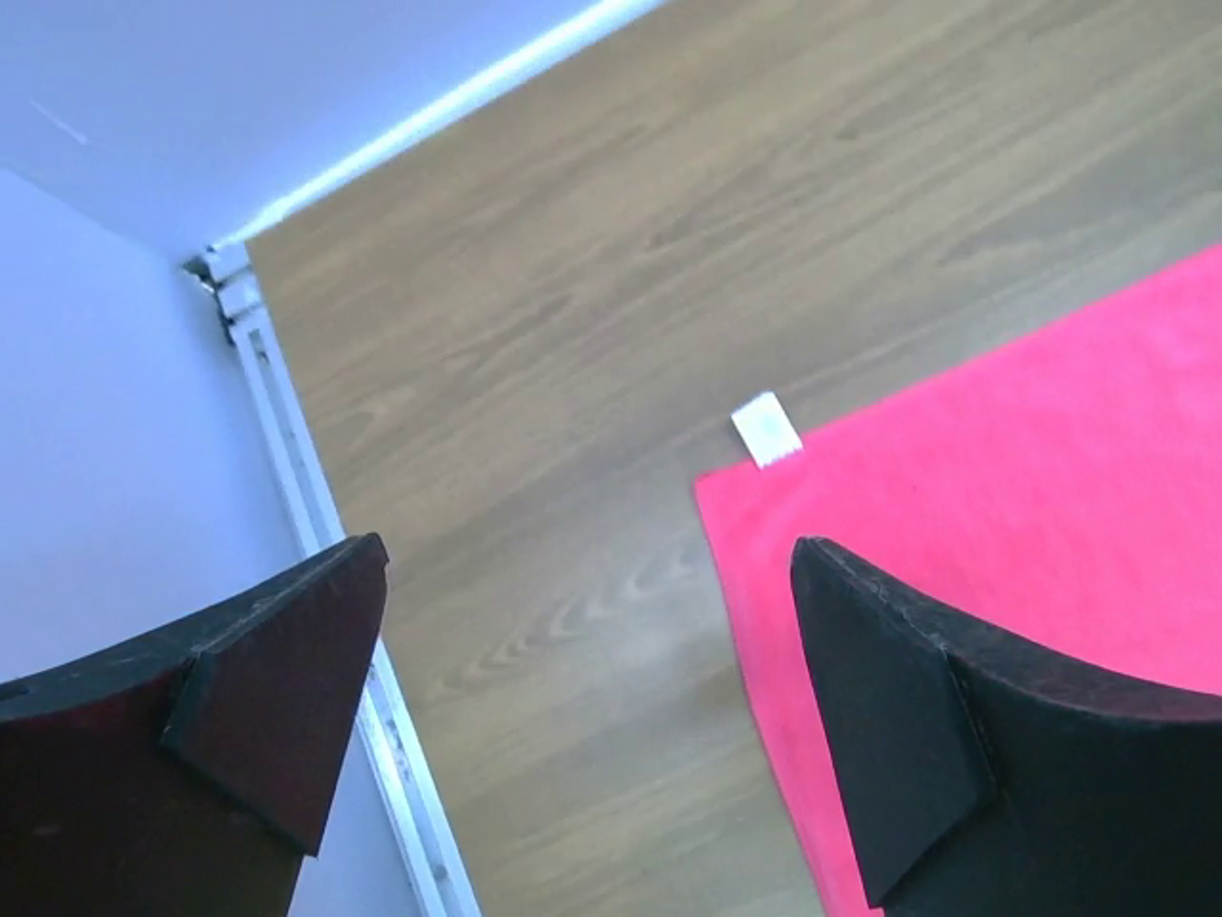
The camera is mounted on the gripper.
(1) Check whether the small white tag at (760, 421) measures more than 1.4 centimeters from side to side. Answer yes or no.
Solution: Yes
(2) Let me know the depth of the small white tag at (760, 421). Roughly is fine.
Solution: 39 centimeters
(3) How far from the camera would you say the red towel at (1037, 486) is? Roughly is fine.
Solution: 36 centimeters
